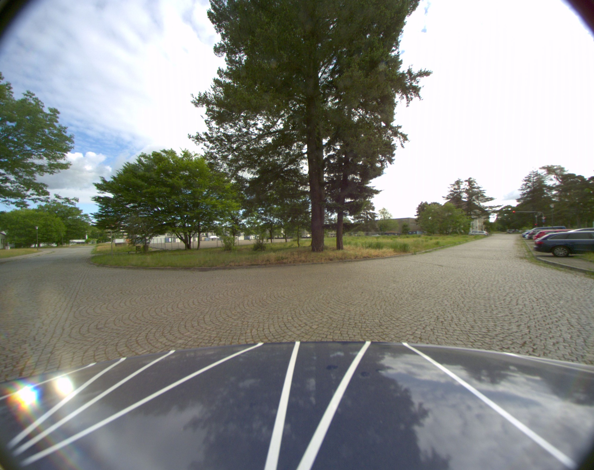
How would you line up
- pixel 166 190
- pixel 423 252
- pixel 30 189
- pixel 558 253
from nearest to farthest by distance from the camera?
pixel 558 253, pixel 423 252, pixel 166 190, pixel 30 189

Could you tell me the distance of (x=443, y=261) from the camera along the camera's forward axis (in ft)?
39.9

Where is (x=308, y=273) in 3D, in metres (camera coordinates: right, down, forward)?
(0.47, 1.71, 9.95)

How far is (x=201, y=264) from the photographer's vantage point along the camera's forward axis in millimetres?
12390

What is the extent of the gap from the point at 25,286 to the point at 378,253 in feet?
60.2

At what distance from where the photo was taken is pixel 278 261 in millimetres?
12239

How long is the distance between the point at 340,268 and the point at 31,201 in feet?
102

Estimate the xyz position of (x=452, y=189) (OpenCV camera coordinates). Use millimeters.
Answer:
(55542, -17147, 74808)

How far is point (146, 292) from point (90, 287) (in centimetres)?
318

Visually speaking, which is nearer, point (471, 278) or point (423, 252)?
point (471, 278)

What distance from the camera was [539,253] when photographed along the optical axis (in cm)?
1251

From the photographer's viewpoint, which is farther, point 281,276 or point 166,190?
point 166,190

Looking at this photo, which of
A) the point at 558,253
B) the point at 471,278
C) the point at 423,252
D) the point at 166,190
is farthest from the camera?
the point at 166,190

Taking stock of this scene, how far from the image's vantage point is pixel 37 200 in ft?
69.5

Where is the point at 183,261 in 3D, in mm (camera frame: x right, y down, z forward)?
(-7763, 1619, 14133)

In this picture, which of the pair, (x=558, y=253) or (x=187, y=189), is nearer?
(x=558, y=253)

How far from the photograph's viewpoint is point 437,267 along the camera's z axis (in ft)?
33.6

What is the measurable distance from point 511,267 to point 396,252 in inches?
263

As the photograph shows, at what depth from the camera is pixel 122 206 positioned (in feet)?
64.8

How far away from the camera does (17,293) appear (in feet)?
24.2

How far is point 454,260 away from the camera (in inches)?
497

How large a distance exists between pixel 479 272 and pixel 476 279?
1491mm

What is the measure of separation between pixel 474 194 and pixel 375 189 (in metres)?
80.1
